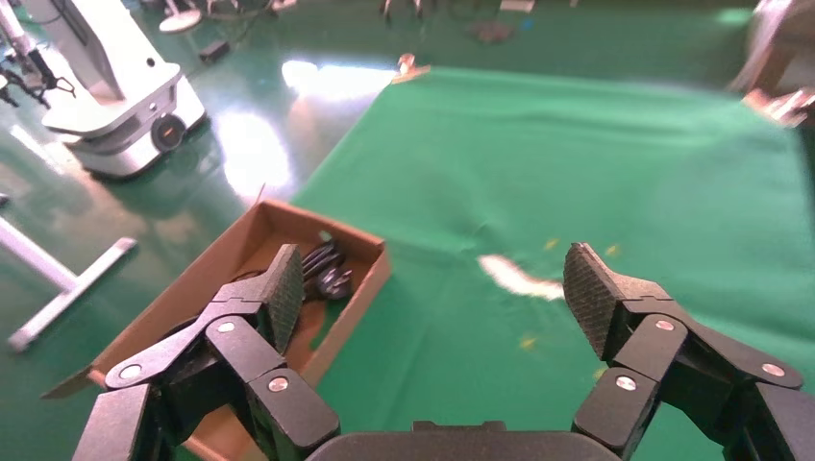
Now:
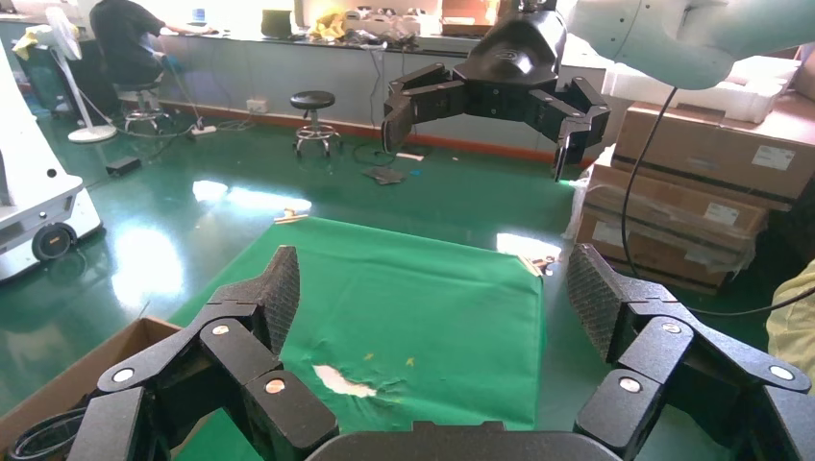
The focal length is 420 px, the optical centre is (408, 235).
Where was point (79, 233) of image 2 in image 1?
[188, 124]
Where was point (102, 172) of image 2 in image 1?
[196, 60]
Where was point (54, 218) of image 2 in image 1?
[163, 109]
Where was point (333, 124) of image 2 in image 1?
out of view
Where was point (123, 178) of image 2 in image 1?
[216, 64]
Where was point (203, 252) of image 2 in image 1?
[302, 136]
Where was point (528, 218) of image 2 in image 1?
[676, 68]
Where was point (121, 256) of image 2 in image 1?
[228, 145]
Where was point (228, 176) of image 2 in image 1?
[315, 52]
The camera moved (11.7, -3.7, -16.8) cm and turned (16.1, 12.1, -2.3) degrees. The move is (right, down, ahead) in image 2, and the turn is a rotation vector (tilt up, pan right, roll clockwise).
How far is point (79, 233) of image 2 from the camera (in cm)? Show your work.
In image 1: (188, 124)
Lens distortion: small
Without the rotation = (188, 124) rotated by (-16.1, -12.1, 2.3) degrees = (74, 226)
Shift in y = 226 − 233 = -7 px, too small to triangulate
Depth ≈ 219.9 cm
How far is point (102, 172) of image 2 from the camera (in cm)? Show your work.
In image 1: (196, 60)
Lens distortion: small
Without the rotation = (196, 60) rotated by (-16.1, -12.1, 2.3) degrees = (99, 163)
Shift in y = 163 − 172 = -9 px, too small to triangulate
Depth ≈ 281.3 cm
